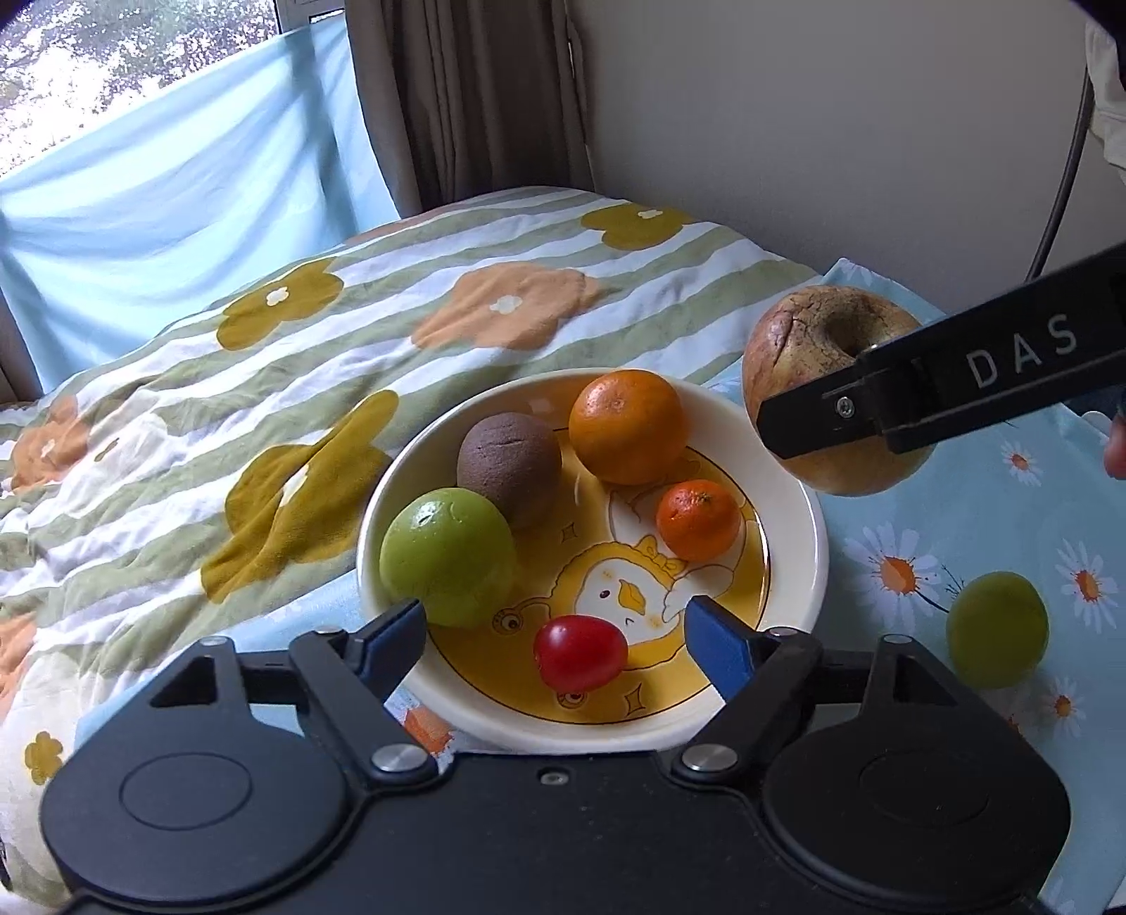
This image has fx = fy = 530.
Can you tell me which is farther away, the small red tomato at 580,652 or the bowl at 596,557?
the bowl
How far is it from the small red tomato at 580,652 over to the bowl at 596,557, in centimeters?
6.1 centimeters
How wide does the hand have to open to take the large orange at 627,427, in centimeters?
5.6 centimeters
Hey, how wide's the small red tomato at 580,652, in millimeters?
33 millimeters
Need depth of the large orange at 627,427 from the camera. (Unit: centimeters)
23.0 centimeters
